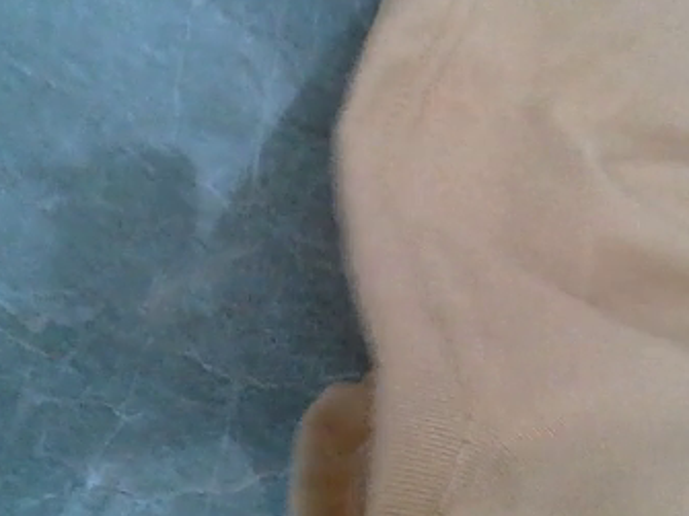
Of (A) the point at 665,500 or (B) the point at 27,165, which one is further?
(A) the point at 665,500

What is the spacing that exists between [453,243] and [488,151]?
24mm

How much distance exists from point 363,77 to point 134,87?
0.049 m

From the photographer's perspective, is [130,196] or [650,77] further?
[650,77]

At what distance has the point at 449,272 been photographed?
0.185 metres

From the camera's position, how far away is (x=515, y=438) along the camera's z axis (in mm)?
187

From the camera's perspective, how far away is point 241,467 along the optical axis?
7.14 inches

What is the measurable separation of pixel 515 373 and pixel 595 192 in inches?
1.89

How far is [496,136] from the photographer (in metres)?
0.190

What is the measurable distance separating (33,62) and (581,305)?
0.437 ft

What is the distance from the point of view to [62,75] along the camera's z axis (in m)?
0.167

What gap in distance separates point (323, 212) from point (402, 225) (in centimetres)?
1.8

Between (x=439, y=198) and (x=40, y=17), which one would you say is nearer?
(x=40, y=17)

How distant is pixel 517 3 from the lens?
7.48 inches

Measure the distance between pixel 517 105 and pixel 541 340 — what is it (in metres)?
0.056

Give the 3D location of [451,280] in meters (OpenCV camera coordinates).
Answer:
(0.025, 0.005, 0.185)

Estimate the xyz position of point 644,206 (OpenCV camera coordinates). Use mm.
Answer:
(75, -13, 198)

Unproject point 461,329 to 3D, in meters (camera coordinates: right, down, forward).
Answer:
(0.027, 0.017, 0.184)

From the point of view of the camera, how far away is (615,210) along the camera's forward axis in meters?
0.195

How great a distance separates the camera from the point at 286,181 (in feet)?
0.590

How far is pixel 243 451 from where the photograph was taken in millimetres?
181
